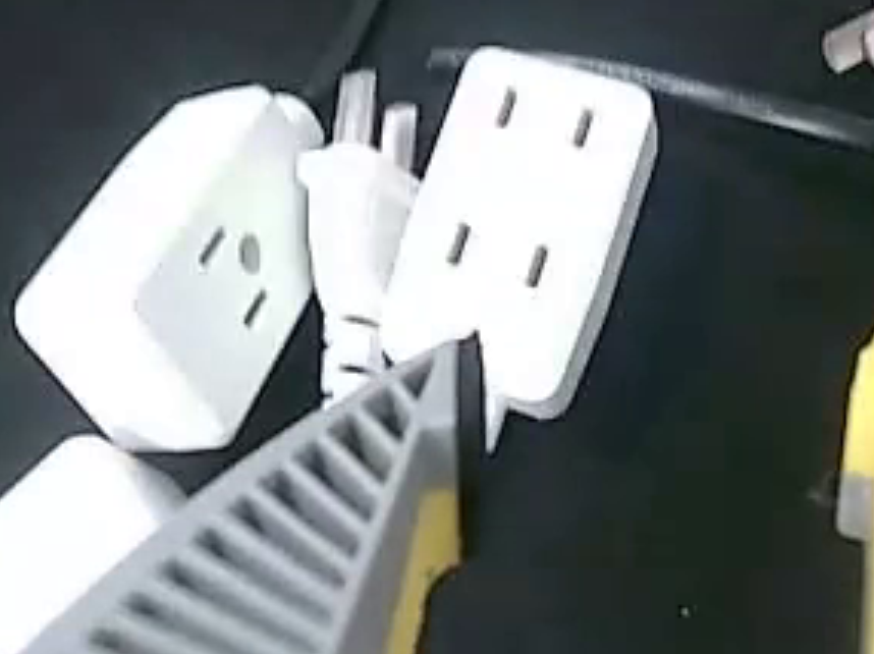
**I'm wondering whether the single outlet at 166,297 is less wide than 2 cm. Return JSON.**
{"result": false}

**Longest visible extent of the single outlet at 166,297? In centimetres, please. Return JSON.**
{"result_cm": 5.6}

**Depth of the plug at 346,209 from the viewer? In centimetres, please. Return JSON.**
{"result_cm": 20.4}

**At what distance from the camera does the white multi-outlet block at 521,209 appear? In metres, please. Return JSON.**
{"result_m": 0.200}

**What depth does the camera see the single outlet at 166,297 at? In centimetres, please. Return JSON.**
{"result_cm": 18.3}

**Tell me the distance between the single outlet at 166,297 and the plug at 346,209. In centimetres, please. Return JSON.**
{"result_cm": 3.1}

